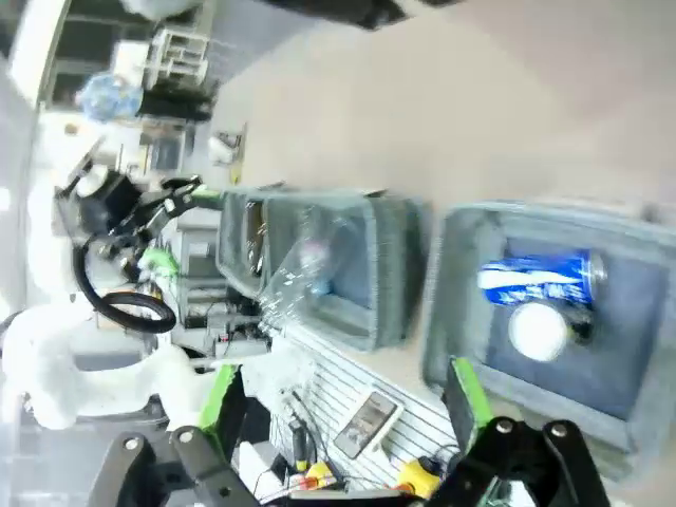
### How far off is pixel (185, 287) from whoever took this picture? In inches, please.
87.8 inches from the camera.

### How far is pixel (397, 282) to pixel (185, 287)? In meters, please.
Estimated: 2.020 meters.

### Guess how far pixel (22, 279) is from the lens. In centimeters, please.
That's 407.5 centimeters.

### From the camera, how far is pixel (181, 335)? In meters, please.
That's 2.421 meters.

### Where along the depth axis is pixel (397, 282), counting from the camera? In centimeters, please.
Approximately 49.6 centimeters.

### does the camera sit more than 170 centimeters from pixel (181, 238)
yep

